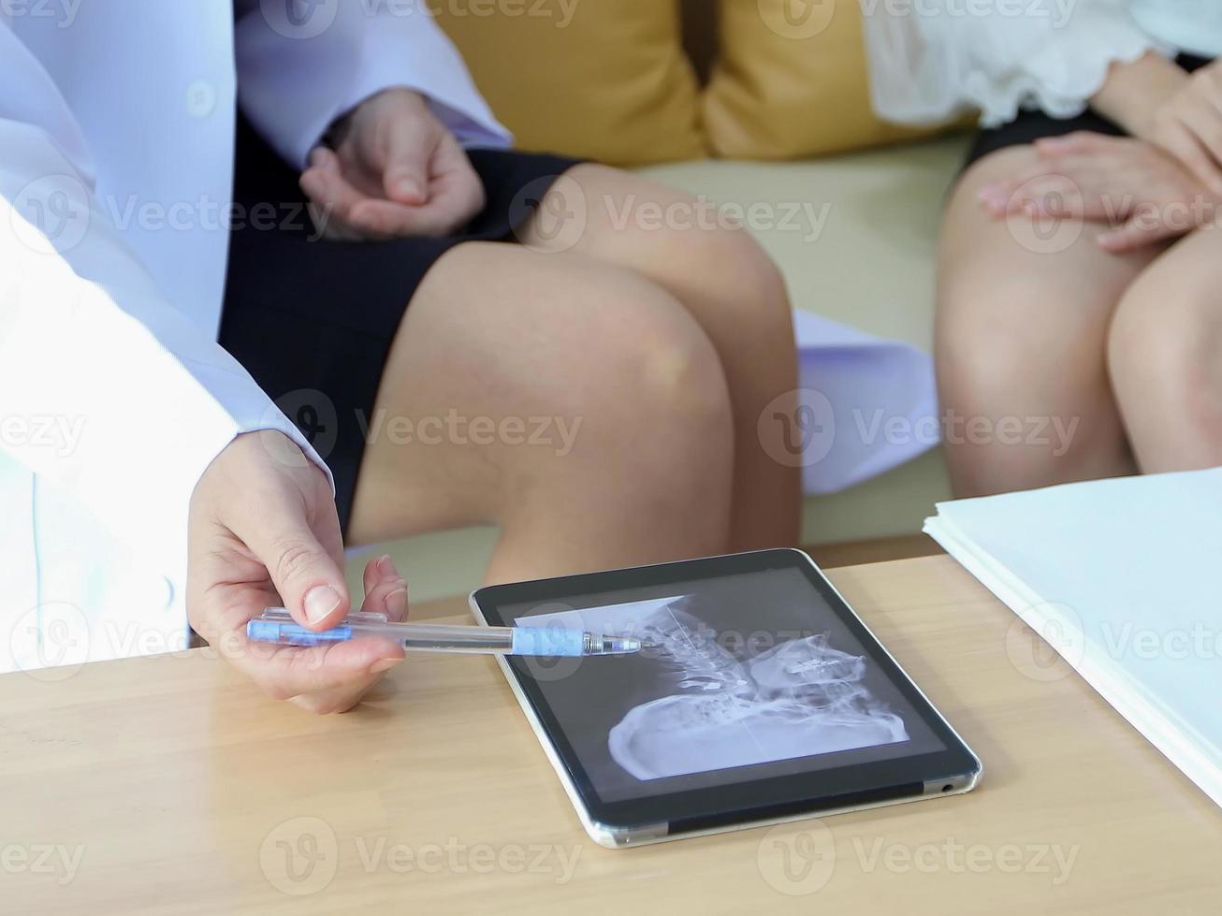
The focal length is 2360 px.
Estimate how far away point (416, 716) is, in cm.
87.9
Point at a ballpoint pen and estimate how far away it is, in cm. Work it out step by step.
Location: (443, 636)
Edges: (244, 626), (641, 647)
Span in the image = √((641 − 244)² + (647 − 626)²) = 398 px
Physical span ≈ 14.7 cm
Depth = focal length × physical span ÷ span in the image = 2360 × 14.7 ÷ 398 = 87.2 cm
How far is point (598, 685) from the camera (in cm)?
88.4
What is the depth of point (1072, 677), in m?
0.912
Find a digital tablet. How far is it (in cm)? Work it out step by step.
Location: (723, 701)
Edges: (501, 659), (973, 753)
Span in the image = √((973 − 501)² + (753 − 659)²) = 481 px
Physical span ≈ 17.8 cm
Depth = focal length × physical span ÷ span in the image = 2360 × 17.8 ÷ 481 = 87.3 cm
